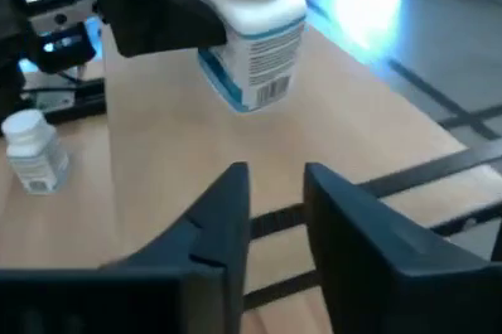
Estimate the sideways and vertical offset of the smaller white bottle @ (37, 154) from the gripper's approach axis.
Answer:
Left by 21.9cm and down by 12.5cm
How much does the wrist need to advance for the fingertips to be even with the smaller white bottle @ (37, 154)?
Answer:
~27.4cm
